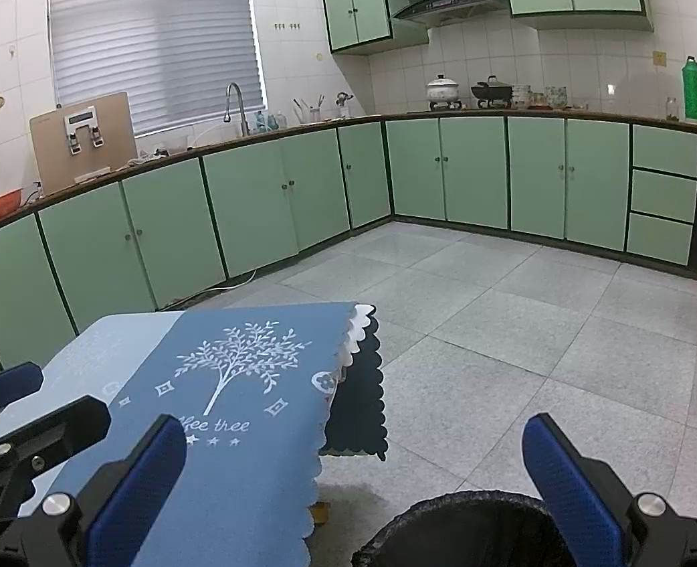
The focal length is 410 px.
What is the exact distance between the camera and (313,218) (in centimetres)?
246.4

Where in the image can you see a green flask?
(695, 89)

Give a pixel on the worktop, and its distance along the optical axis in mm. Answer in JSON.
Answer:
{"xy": [219, 437], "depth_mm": 419}

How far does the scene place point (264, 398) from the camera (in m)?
0.47

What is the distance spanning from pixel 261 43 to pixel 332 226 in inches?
56.54

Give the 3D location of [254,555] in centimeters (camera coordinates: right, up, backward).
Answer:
(-7.9, -22.3, -27.7)

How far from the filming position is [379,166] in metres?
2.77

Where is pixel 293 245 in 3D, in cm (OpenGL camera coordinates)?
(-32.2, 22.7, -241.0)

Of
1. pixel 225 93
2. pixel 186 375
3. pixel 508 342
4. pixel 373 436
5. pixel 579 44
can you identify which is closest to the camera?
pixel 186 375

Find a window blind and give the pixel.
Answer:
[152, 35]

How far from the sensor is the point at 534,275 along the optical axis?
182.7 centimetres

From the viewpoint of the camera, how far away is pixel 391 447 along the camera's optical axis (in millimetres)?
1016

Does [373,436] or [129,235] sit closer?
[373,436]

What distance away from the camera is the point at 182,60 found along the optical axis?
216.6cm

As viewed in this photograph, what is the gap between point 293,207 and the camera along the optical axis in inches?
92.43

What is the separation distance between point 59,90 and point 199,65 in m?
0.92

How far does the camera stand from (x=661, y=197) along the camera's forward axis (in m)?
1.55

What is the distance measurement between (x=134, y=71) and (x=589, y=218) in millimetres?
2726

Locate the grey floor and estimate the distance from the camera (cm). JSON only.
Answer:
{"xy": [587, 350], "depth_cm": 123.6}

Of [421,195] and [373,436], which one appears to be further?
[421,195]

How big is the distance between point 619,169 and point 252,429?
6.747 ft
